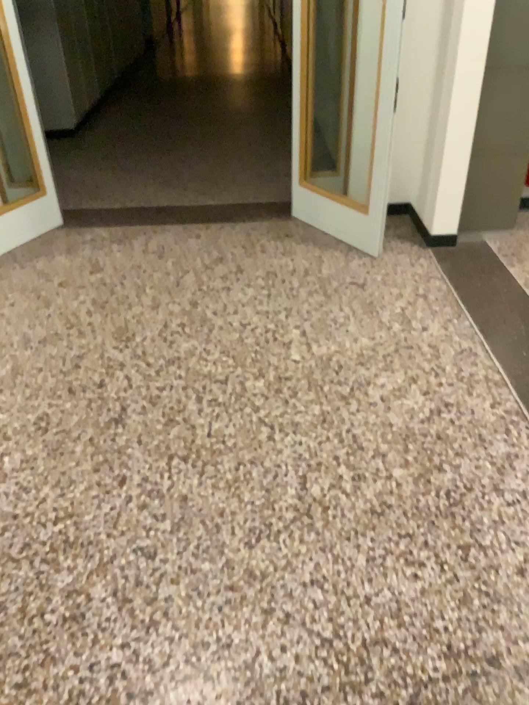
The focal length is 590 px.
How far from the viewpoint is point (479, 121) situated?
11.8ft

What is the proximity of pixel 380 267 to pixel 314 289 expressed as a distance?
50 cm

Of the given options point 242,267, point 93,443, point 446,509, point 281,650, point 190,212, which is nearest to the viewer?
point 281,650

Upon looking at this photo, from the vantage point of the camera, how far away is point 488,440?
8.03 ft

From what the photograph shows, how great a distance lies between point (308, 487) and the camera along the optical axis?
2.28 m

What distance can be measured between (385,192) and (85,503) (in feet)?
9.07

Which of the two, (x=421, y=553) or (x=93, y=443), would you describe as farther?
(x=93, y=443)

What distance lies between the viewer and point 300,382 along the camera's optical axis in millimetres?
2811

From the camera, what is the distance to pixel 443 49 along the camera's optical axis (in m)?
3.69

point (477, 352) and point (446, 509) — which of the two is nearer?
point (446, 509)

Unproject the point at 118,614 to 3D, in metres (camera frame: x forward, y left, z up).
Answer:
(1.88, 0.46, -0.85)

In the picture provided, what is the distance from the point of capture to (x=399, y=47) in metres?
3.61

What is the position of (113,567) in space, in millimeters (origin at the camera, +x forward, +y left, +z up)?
(2014, 510, -755)

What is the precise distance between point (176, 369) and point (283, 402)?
58 cm

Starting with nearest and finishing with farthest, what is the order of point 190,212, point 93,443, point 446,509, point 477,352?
point 446,509 < point 93,443 < point 477,352 < point 190,212

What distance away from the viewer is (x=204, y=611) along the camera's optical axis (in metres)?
1.87

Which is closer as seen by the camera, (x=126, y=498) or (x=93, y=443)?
(x=126, y=498)

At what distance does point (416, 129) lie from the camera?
407 centimetres

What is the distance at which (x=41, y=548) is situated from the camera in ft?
6.84

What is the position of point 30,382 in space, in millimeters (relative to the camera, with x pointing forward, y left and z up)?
(2863, 1124, -183)

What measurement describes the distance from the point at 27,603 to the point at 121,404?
0.98 metres

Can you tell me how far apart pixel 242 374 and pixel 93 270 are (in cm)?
152

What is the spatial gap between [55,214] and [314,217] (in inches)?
74.3
